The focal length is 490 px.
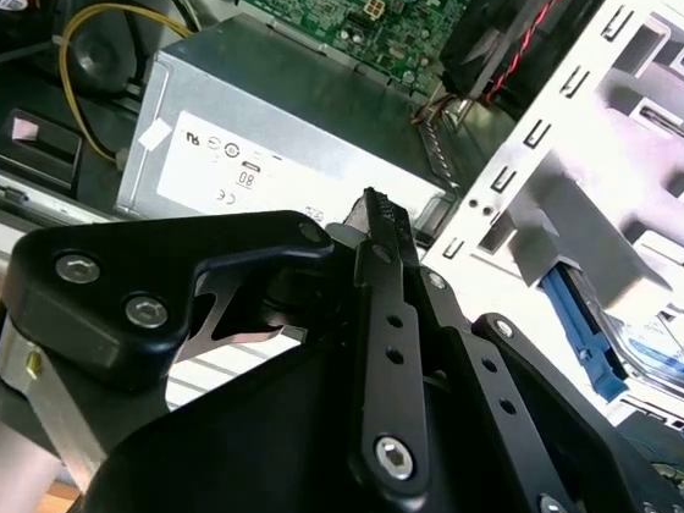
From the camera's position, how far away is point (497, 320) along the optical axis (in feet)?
0.41

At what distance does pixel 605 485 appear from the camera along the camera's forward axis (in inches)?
3.35

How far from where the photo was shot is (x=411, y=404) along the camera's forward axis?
0.251 ft

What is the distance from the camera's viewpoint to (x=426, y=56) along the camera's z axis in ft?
1.03

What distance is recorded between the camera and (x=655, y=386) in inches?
11.07

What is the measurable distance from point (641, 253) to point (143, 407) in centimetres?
42.6

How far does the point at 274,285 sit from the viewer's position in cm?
11.1

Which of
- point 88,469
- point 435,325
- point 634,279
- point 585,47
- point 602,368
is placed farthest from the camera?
point 602,368

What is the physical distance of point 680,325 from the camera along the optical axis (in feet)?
1.47

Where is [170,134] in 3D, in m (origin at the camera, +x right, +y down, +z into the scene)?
(-0.074, -0.052, 0.207)

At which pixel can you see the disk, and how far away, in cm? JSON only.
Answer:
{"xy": [660, 352], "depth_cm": 31.9}

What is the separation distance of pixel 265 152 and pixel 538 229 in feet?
0.88

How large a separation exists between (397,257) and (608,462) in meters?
0.06

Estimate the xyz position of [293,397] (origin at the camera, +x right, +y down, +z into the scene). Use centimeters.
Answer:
(-0.8, 2.3, 7.8)

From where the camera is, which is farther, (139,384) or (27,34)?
(27,34)

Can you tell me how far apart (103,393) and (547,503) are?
0.07 metres

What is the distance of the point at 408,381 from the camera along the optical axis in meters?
0.08

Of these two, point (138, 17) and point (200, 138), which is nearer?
point (200, 138)
